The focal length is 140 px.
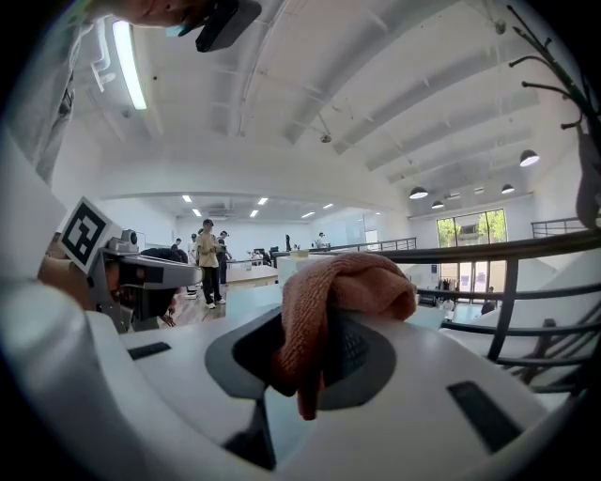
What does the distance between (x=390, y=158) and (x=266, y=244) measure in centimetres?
552.8

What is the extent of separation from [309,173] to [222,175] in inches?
80.11

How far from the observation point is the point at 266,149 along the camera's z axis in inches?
116.03

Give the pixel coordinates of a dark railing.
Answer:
[497,253]

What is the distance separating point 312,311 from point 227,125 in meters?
3.552

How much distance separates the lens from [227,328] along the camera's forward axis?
0.208 ft

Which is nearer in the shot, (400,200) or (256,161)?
(256,161)

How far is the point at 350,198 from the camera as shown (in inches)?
157.95

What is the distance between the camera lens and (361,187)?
4261 mm

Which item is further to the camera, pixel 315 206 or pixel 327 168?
pixel 315 206

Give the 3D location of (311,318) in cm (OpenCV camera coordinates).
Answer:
(0.4, 3.9, 6.3)

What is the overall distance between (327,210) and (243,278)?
4.766 m

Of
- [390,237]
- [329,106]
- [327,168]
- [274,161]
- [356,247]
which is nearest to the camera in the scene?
[329,106]

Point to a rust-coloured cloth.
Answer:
(349, 282)

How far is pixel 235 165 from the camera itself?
262.1cm

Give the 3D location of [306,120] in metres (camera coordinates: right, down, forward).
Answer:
(0.055, -2.396, 2.447)

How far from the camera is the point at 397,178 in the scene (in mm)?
4508

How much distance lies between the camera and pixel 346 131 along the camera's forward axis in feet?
9.794

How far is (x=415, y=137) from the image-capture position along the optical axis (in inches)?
109.74
